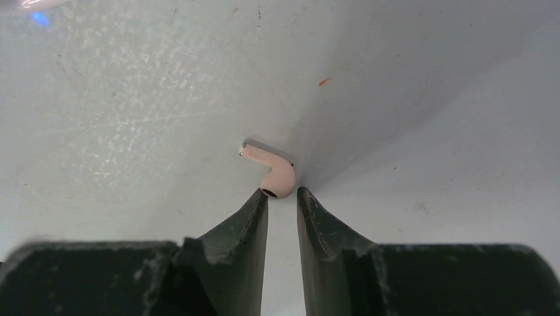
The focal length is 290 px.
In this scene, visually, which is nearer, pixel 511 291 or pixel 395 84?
pixel 511 291

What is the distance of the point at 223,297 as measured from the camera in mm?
61

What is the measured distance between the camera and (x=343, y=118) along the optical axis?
0.400 ft

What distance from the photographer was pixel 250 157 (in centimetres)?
13.0

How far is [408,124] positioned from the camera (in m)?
0.123

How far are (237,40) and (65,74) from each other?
0.226ft

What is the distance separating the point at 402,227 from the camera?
0.169m

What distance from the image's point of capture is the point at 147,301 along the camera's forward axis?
3.5 centimetres

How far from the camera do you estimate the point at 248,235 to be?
9.4 centimetres

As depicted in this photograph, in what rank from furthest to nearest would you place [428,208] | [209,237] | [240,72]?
[428,208], [240,72], [209,237]

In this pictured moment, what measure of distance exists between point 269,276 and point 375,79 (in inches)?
6.23

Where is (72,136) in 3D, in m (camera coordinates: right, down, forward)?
(-0.094, -0.010, 0.128)

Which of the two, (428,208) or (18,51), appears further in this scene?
(428,208)

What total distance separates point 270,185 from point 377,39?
0.259 ft

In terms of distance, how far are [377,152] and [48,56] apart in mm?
139

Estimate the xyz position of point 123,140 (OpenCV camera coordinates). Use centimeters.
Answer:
(-7.2, -0.8, 13.0)

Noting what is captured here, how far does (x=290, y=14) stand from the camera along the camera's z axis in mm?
96

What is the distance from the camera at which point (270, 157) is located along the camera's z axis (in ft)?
0.436

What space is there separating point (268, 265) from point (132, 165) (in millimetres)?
111

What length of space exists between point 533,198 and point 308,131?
13.3 cm

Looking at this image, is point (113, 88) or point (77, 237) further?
point (77, 237)

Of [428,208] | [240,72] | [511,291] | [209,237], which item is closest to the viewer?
[511,291]

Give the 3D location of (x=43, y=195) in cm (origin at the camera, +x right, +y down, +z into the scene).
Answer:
(-12.8, 2.0, 15.3)
